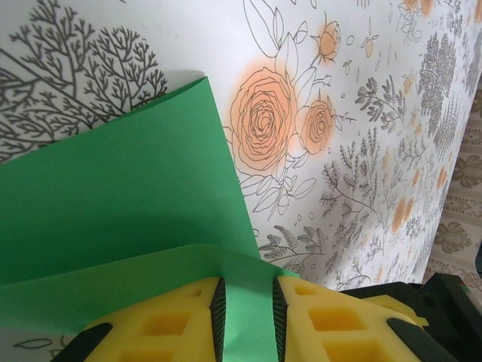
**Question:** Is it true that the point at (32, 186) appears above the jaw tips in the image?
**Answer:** yes

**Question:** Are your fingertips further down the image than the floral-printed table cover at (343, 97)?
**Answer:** yes

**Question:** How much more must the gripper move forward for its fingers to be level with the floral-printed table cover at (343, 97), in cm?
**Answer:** 9.3 cm

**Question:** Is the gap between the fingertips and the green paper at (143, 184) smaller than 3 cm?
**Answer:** no

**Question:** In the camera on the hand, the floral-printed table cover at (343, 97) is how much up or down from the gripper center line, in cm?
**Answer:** up: 4.4 cm

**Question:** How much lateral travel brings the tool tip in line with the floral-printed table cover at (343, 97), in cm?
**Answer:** right: 5.2 cm

